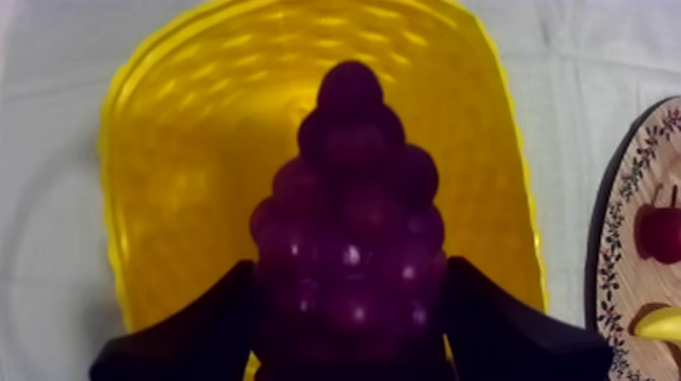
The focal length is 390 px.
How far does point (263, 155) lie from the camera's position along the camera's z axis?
271mm

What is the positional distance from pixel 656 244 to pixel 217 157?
1.151 feet

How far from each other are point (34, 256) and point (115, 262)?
0.695 feet

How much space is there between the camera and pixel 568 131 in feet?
0.902

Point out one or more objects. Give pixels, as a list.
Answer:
- grapes (349, 223)

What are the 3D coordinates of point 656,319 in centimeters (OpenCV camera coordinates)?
(26.9, 10.7, 24.0)

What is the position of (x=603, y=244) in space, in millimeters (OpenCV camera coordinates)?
(208, 41, 258)

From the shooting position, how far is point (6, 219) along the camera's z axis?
0.272 metres

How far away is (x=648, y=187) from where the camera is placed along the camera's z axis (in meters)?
0.263

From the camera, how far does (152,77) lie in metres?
0.181

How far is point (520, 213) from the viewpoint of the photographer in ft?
0.550

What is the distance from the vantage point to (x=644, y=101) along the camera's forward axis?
0.275 metres

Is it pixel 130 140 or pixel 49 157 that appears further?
pixel 49 157

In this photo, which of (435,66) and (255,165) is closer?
(435,66)

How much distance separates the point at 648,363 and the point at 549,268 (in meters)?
0.159

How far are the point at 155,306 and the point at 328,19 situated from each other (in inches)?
6.98

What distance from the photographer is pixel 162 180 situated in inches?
8.28

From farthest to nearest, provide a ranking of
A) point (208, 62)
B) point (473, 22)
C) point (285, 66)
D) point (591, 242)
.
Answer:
1. point (591, 242)
2. point (285, 66)
3. point (208, 62)
4. point (473, 22)
